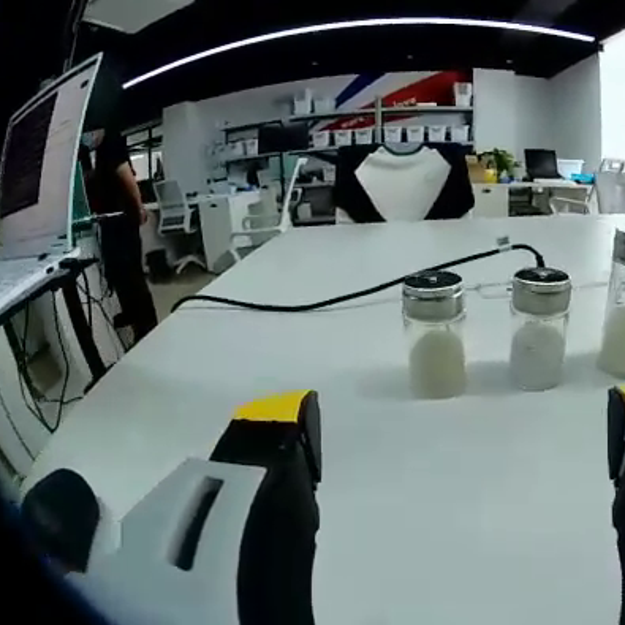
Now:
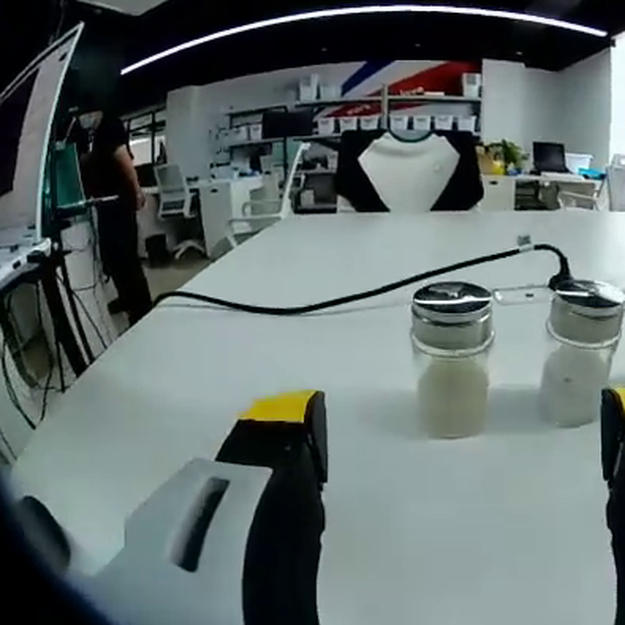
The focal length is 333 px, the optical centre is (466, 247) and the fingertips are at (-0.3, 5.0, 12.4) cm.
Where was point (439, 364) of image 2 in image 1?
[424, 336]
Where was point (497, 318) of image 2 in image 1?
[472, 301]
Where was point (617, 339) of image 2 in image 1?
[567, 313]
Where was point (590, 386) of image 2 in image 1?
[548, 354]
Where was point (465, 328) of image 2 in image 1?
[443, 302]
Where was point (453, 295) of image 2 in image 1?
[433, 280]
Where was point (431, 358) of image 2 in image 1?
[418, 329]
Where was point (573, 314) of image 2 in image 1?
[530, 292]
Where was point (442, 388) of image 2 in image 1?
[427, 359]
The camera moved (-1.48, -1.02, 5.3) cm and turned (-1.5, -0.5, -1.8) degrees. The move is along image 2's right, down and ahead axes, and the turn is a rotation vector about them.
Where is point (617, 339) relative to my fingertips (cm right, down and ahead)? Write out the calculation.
Same point in image 1: (567, 313)
Lens distortion: too large to triangulate
Estimated depth ≈ 17.8 cm
Right of the camera ≈ 9.0 cm
Down from the camera ≈ 5.5 cm
Offset = (right, down, depth) - fingertips = (9.0, 5.5, 17.8) - (-0.3, 5.0, 12.4) = (9.3, 0.5, 5.4) cm
Between the fingers? no
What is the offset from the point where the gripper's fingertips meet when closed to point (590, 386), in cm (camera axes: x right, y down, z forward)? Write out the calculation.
Same point in image 1: (548, 354)
Lens distortion: too large to triangulate
Estimated depth ≈ 18.2 cm
Right of the camera ≈ 7.7 cm
Down from the camera ≈ 8.6 cm
Offset = (right, down, depth) - fingertips = (7.7, 8.6, 18.2) - (-0.3, 5.0, 12.4) = (8.0, 3.6, 5.8) cm
Between the fingers? no
